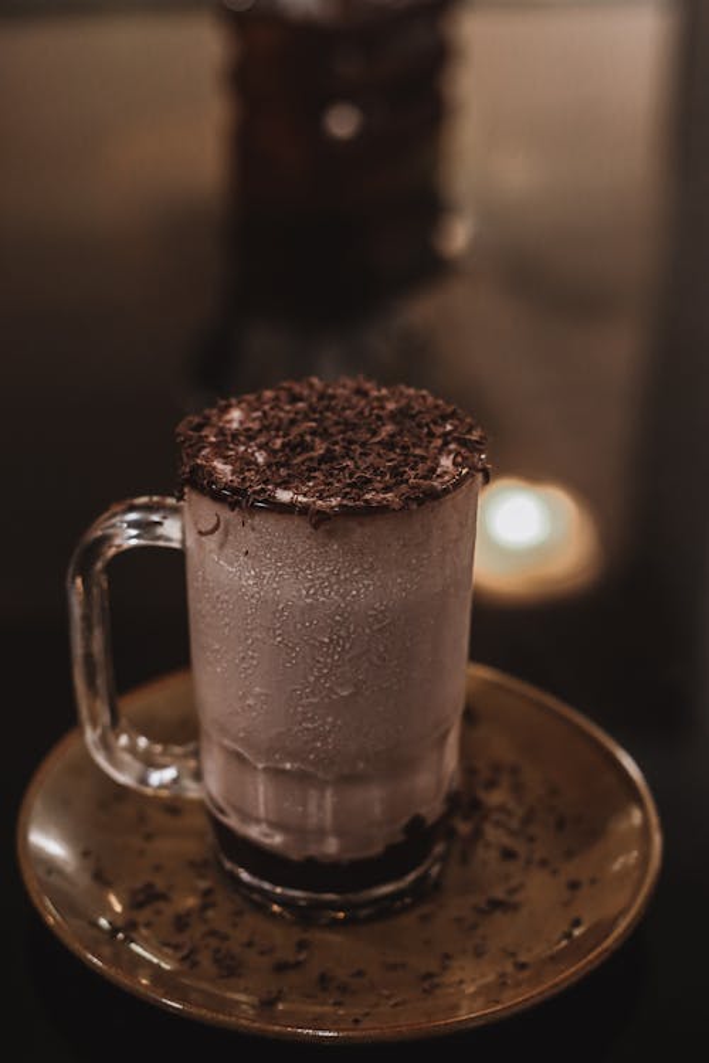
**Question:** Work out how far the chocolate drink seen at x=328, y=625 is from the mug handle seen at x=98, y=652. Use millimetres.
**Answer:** ~74 mm

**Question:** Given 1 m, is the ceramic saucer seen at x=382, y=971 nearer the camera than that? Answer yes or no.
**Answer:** yes

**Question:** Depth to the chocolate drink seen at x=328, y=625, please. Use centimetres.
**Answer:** ~50.3 cm

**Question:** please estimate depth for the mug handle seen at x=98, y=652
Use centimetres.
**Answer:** ~54.7 cm

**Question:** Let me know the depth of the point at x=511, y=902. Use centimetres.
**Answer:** ~54.0 cm

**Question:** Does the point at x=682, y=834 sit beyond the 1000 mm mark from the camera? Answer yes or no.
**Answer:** no

